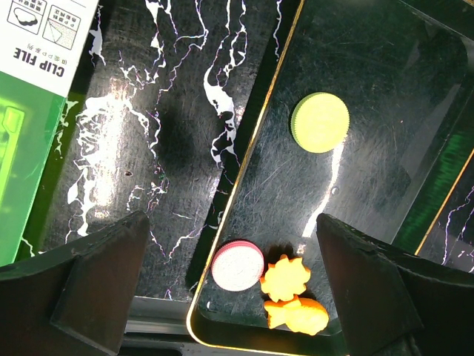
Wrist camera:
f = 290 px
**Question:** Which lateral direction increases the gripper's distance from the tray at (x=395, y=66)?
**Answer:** Left

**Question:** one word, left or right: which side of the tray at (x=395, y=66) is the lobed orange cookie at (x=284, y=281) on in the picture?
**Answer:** Left

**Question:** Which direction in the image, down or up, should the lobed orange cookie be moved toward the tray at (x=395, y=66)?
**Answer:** Up

